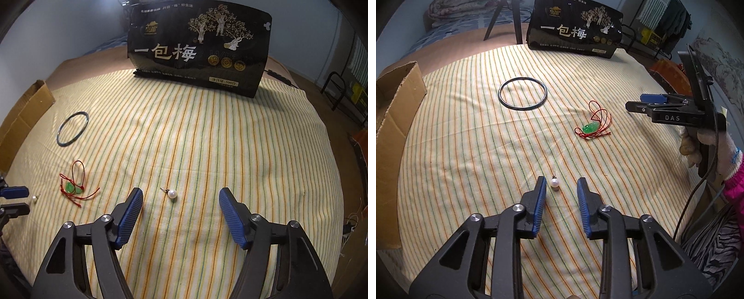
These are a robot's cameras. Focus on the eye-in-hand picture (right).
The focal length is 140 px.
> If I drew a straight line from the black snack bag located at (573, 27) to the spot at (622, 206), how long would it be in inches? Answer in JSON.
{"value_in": 14}
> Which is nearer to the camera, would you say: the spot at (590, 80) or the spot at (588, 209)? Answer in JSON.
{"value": "spot at (588, 209)"}
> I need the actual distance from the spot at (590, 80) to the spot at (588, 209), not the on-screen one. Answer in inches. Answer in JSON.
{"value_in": 9}
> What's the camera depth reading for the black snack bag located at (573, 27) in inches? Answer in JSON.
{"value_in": 9}
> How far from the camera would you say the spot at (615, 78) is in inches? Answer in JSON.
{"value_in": 11}
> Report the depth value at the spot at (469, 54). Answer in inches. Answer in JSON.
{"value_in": 9}
